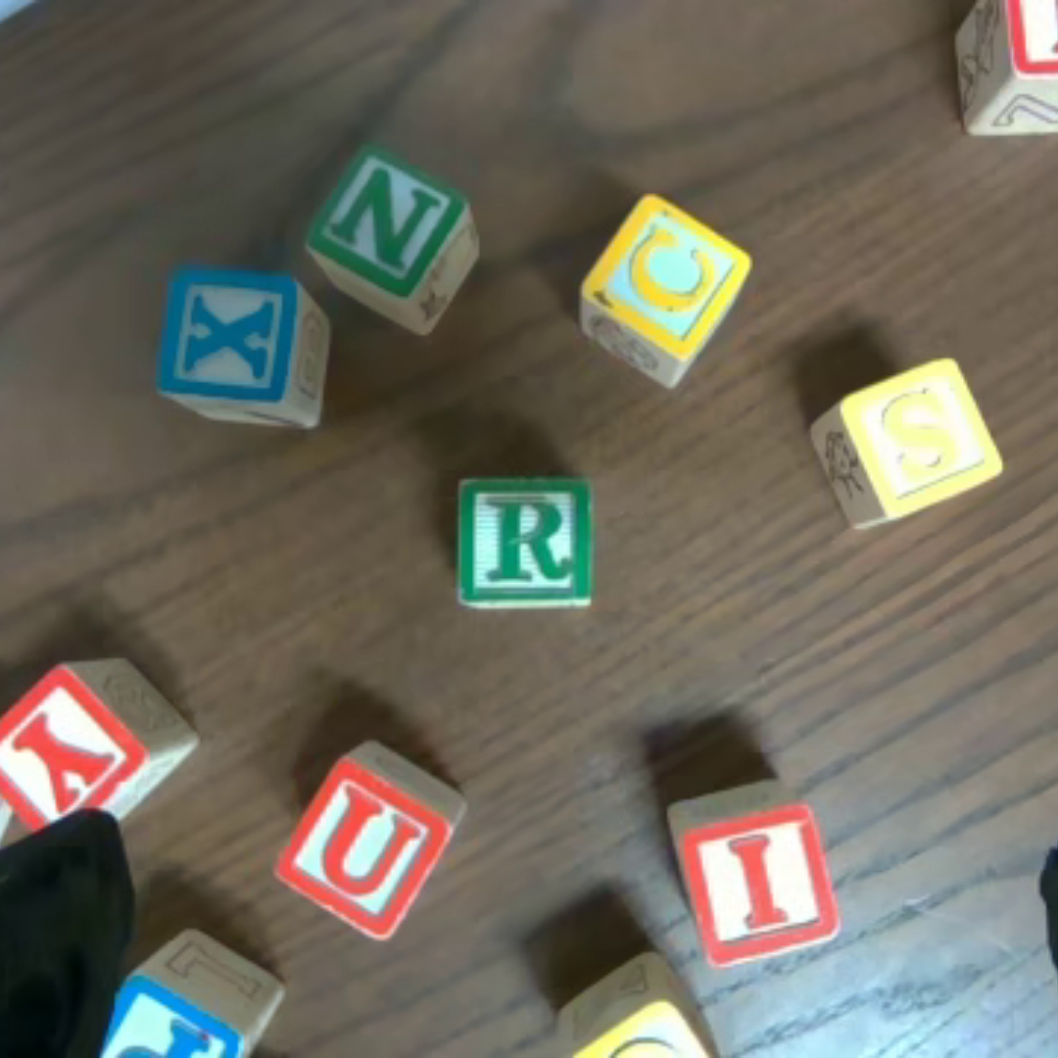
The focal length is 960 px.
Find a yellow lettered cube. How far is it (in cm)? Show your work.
Pixel: (662, 289)
Edges: (606, 254), (716, 327)
Span in pixels = √((716 − 606)² + (327 − 254)²) = 132 px
Actual span ≈ 3.0 cm
Depth = focal length × actual span ÷ span in pixels = 960 × 3.0 ÷ 132 = 21.8 cm
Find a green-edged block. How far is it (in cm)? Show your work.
Pixel: (524, 559)
Edges: (459, 543), (592, 543)
Span in pixels = 592 − 459 = 133 px
Actual span ≈ 3.0 cm
Depth = focal length × actual span ÷ span in pixels = 960 × 3.0 ÷ 133 = 21.7 cm
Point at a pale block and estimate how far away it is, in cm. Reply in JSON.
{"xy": [1047, 48], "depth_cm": 22.5}
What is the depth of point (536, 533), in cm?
21.5
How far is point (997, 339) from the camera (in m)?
0.250
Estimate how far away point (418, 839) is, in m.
0.209
